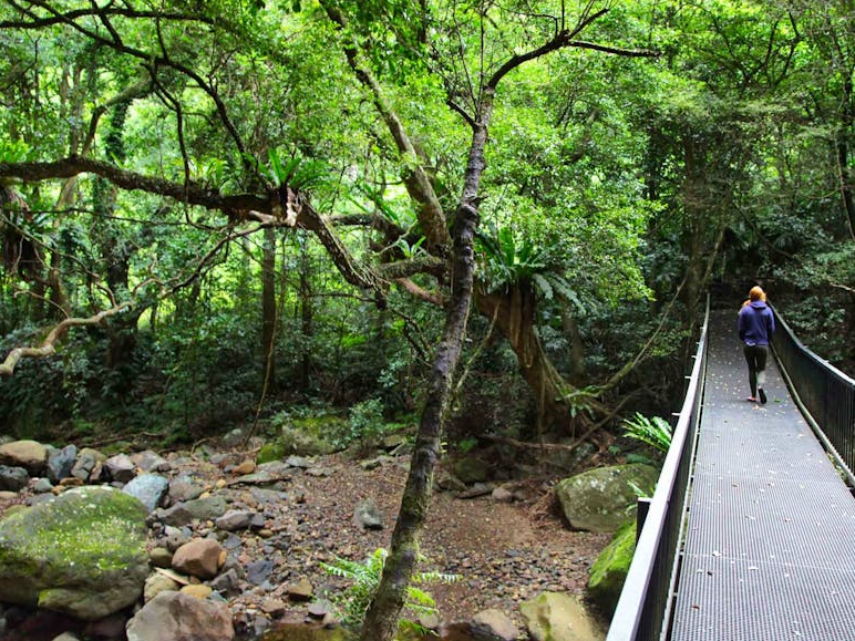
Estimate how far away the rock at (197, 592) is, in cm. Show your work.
Edges: (181, 589), (212, 592)
Physical span: about 37.5 cm
Span in the image = sqrt((212 - 181)^2 + (592 - 589)^2) = 31 px
Focal length: about 590 px
Distance = focal length * physical span / span in the image = 590 * 37.5 / 31 = 713.7 cm
